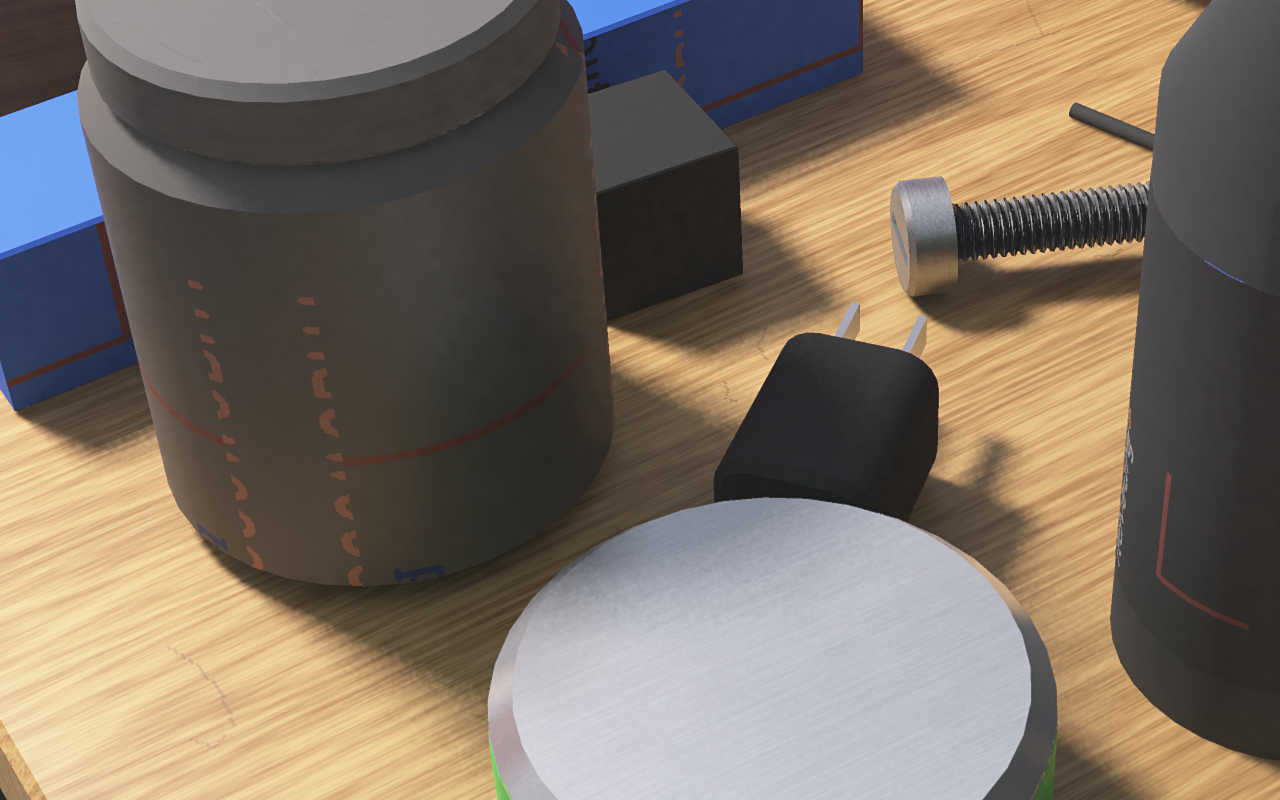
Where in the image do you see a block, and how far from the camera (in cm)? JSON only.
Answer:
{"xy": [662, 194], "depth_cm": 48.3}

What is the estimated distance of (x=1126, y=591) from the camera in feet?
1.341

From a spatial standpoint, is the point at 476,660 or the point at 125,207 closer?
the point at 125,207

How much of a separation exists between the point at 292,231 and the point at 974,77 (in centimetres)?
21.5

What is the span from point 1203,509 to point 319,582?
15.2 cm

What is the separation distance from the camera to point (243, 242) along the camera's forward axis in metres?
0.388

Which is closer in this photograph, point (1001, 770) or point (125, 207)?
point (1001, 770)

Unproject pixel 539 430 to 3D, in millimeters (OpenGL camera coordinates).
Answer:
(-17, -5, -429)

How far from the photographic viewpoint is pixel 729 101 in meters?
0.539

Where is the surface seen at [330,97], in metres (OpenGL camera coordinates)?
(-0.046, 0.045, -0.374)

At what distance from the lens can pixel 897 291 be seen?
1.634ft

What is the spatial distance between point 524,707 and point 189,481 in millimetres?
96

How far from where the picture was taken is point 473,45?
1.251 feet

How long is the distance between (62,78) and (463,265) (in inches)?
6.55

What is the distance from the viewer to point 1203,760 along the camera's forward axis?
1.321 feet

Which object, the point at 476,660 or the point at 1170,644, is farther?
the point at 476,660

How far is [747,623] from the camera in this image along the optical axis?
38.3 centimetres

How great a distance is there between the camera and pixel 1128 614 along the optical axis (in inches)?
16.17

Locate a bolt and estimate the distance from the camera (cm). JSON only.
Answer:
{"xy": [1001, 227], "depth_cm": 48.8}
